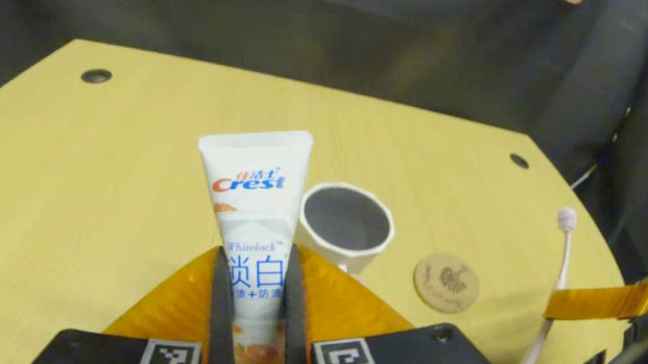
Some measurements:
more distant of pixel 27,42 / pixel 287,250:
Pixel 27,42
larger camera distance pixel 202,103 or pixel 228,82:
Pixel 228,82
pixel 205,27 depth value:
60.4 cm
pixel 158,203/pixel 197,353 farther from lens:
Pixel 158,203
